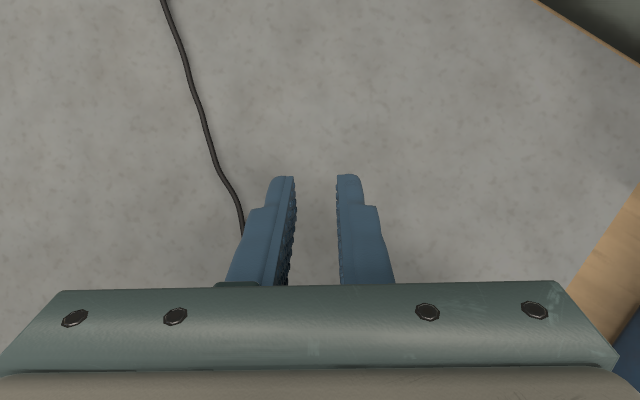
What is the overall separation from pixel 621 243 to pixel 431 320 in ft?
0.845

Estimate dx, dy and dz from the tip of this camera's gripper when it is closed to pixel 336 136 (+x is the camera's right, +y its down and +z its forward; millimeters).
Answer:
(13, -41, 80)

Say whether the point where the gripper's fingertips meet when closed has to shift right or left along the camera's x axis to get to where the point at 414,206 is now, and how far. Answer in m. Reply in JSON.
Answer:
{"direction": "right", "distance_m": 0.068}

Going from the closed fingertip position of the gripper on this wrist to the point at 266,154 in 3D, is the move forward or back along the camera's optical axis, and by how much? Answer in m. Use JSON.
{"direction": "forward", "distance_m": 0.082}

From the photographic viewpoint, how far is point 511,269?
247 mm

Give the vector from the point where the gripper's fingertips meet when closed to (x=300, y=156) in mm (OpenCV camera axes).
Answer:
(-12, -28, 81)

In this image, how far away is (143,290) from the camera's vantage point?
0.078 meters

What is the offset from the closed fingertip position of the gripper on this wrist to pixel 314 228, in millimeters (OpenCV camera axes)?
(-2, 23, 85)

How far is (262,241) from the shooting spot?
114mm

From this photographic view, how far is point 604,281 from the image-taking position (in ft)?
0.806

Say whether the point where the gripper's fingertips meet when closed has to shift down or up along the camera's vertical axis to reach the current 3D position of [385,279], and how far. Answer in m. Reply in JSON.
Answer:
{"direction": "down", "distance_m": 0.025}

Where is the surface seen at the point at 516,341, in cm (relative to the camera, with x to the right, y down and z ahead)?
(3.5, 2.5, 6.3)

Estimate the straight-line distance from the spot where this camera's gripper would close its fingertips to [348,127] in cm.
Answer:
9.5

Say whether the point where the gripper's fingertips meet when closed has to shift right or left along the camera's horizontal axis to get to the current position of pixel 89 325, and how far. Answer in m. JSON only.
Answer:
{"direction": "left", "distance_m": 0.044}

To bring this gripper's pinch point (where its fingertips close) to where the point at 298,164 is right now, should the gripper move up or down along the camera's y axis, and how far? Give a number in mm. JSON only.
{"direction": "up", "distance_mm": 22}

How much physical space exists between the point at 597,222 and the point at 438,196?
11.1 centimetres

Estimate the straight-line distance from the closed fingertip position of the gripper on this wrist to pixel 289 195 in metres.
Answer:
0.024

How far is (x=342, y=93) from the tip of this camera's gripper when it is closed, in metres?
0.106

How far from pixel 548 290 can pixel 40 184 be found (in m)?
0.307

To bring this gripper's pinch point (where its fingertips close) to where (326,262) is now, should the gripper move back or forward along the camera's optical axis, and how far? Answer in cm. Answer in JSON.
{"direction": "forward", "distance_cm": 8.6}
